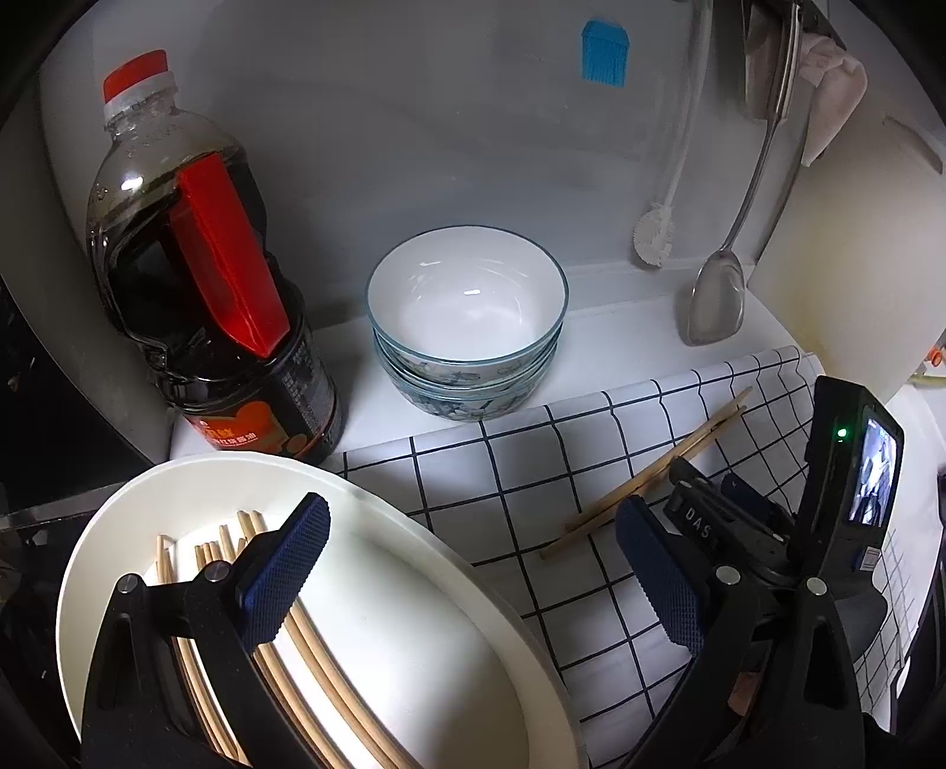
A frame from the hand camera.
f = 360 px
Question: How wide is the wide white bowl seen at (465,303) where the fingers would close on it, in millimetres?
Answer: 108

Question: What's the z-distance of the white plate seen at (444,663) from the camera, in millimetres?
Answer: 138

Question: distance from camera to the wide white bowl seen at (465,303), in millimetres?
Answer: 223

